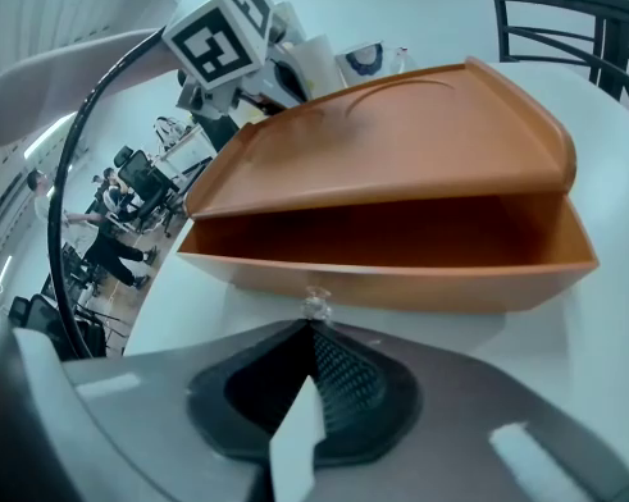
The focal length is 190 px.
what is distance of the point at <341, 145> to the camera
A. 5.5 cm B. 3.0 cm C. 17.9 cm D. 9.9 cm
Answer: D
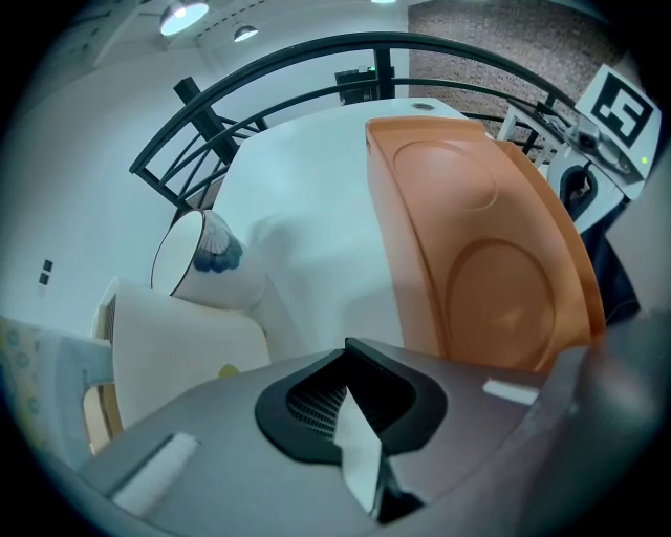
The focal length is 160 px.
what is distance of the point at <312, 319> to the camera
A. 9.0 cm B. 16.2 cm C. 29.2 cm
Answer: B
